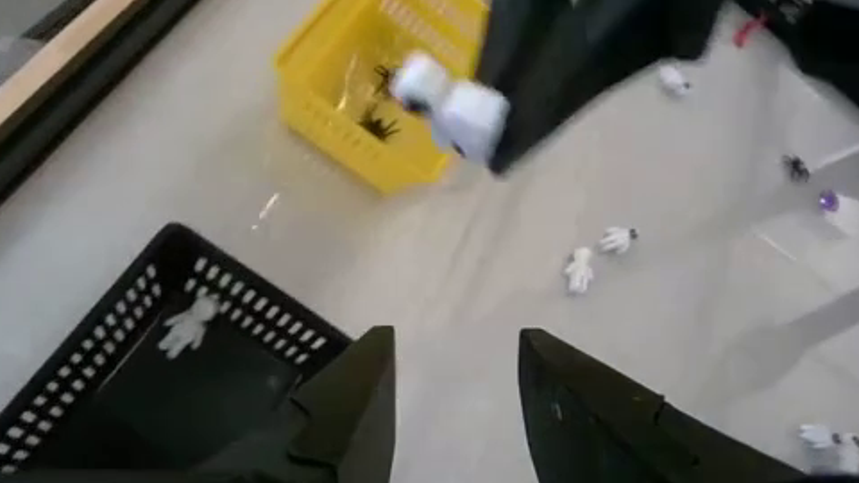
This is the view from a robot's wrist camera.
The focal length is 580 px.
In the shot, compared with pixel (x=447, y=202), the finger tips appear lower.
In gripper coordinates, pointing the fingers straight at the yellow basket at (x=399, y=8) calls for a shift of 1.7 centimeters to the left and 7.9 centimeters up.
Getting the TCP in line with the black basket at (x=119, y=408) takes 14.8 centimeters to the left and 10.8 centimeters down.
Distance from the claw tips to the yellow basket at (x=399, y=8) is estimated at 36.3 centimeters.
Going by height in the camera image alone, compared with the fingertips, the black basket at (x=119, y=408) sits lower.
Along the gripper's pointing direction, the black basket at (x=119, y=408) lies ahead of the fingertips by 13.5 centimeters.
